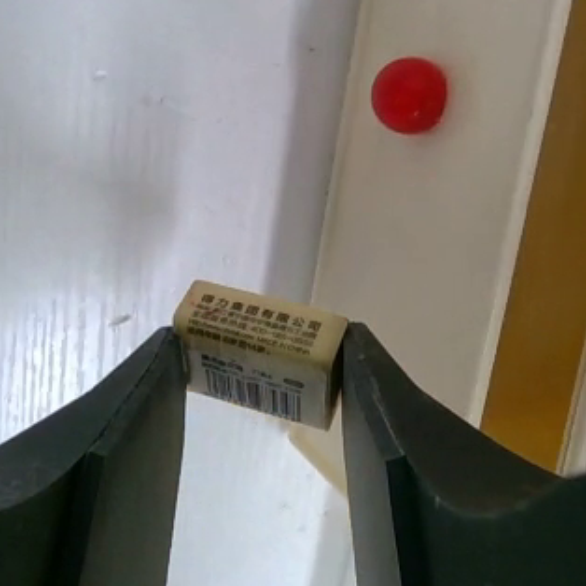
If the red knob were knocked straight sideways toward the farther of the photo's left and right edges, which edge would it head for, right or left?

Left.

If the image is split into two equal columns numbered 0 and 1 from the left, which holds the red knob, column 0 or column 1?

Column 1.

